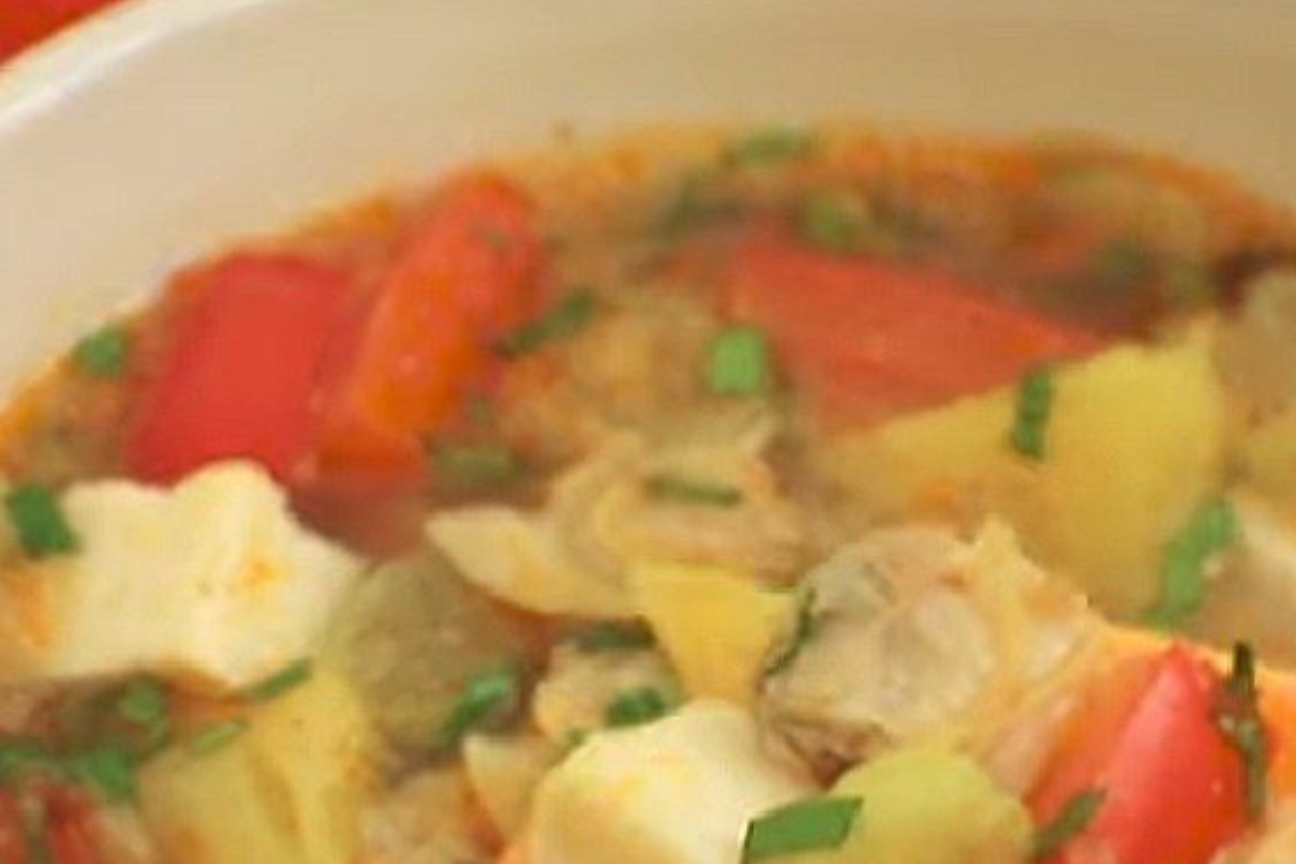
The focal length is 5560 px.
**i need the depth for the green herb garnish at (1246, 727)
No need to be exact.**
Around 40 centimetres.

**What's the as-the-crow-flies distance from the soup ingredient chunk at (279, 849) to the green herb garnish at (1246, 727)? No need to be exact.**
About 7 centimetres.

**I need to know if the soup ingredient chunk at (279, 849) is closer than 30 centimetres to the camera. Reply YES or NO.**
NO

